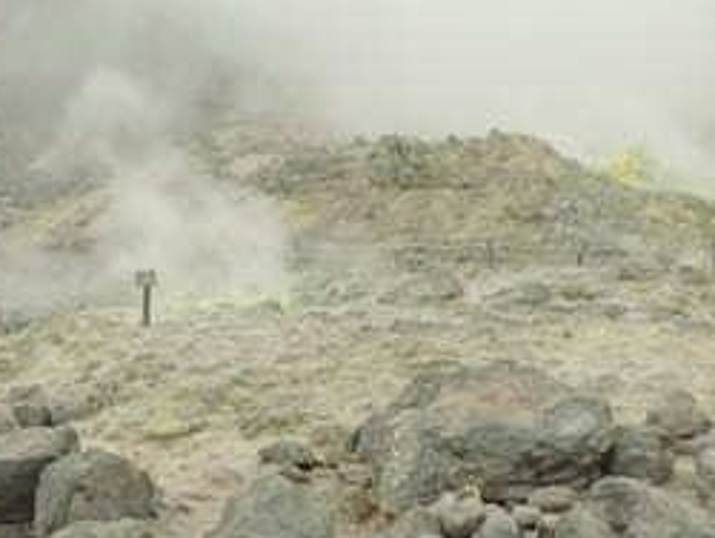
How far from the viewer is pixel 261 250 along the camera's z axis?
2164cm

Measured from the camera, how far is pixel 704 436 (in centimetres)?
794

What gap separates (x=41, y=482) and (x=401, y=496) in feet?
7.43

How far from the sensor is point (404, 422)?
7.17 m

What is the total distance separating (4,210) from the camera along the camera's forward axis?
27.7m

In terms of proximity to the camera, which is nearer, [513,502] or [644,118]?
[513,502]

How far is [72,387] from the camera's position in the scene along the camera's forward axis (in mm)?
11463

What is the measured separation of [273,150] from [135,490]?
25.0 meters

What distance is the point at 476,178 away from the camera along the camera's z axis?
24728mm

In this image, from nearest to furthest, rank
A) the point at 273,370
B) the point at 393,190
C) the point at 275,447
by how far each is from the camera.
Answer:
the point at 275,447 → the point at 273,370 → the point at 393,190

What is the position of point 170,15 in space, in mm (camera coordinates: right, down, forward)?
(-8689, -11692, 47019)

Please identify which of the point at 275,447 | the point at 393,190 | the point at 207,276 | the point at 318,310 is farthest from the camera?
the point at 393,190

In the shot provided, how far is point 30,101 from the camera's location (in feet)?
128

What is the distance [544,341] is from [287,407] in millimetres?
3763

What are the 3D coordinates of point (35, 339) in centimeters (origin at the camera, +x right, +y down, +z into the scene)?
(-472, 103, 1480)

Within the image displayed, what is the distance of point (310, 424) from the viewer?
9.11 meters

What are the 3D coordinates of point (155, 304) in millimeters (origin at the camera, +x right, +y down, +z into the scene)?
(-3436, 610, 17258)

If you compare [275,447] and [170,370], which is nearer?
[275,447]

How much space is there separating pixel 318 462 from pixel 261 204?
677 inches

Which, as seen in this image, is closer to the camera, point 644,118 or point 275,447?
point 275,447

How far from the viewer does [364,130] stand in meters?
36.9

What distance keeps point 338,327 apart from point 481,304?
280 centimetres

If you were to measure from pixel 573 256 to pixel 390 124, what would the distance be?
62.2ft
